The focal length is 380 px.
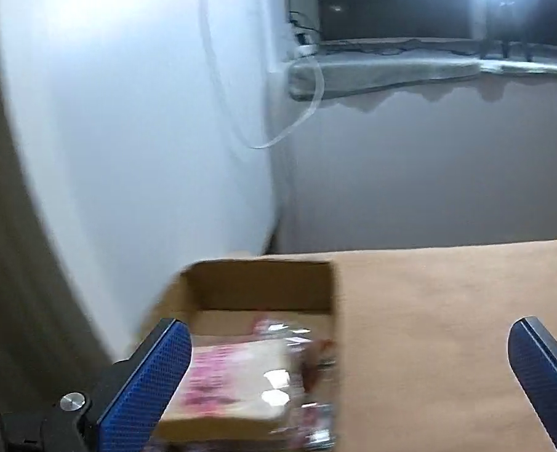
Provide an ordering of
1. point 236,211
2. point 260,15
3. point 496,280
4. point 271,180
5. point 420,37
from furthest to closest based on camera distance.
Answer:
point 420,37 → point 271,180 → point 260,15 → point 236,211 → point 496,280

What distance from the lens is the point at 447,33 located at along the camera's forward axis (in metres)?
1.312

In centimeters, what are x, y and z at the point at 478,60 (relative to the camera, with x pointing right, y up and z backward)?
(41.9, 36.0, -67.9)

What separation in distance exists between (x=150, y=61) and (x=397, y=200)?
2.197ft

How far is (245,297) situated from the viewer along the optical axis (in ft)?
1.326

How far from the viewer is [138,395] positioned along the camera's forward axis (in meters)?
0.085

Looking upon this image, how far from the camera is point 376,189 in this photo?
86.3 cm

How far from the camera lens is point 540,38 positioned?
1.188 m

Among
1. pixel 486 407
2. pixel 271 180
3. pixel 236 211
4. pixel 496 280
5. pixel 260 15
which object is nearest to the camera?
pixel 486 407

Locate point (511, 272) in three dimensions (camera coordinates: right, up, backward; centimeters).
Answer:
(27.2, -5.8, -38.7)

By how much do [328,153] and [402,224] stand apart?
0.252 metres

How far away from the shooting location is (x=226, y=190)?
580 mm

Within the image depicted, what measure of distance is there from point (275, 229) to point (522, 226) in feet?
2.108

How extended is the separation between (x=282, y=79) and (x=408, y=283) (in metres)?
0.548

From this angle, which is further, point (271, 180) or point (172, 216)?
point (271, 180)

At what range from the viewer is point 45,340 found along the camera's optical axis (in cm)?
29.6

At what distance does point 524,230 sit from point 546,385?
94.4 centimetres

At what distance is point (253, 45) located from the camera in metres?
0.703

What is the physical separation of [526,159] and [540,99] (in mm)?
151

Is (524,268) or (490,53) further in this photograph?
(490,53)

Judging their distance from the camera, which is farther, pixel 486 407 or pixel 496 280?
pixel 496 280

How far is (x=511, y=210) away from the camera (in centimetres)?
81.3

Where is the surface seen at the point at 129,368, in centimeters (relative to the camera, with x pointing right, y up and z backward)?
(-4.0, -3.6, -8.9)
